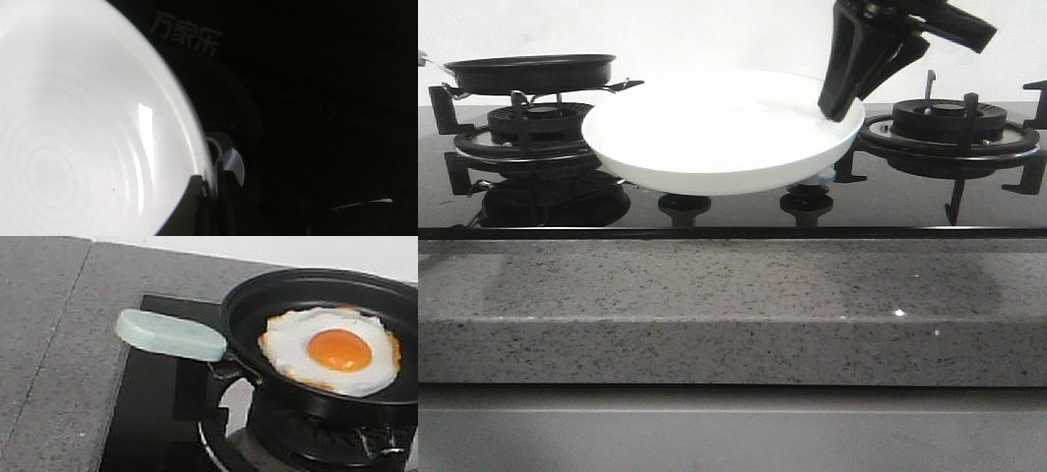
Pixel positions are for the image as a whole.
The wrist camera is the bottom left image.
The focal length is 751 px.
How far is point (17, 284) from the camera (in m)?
0.65
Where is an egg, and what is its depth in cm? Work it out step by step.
Location: (331, 349)
Edge pixels: (269, 328), (398, 366)
Apparent size = sqrt((398 - 269)^2 + (366 - 328)^2) = 134 px
Real size ≈ 8.5 cm
Distance = focal length * real size / apparent size = 751 * 8.5 / 134 = 47.6 cm
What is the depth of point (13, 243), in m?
0.71
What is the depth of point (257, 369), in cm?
42.9
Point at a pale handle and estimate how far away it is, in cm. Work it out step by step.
Location: (169, 333)
Edge pixels: (115, 325), (227, 348)
Apparent size = sqrt((227 - 115)^2 + (348 - 325)^2) = 114 px
Real size ≈ 6.3 cm
Distance = focal length * real size / apparent size = 751 * 6.3 / 114 = 41.5 cm
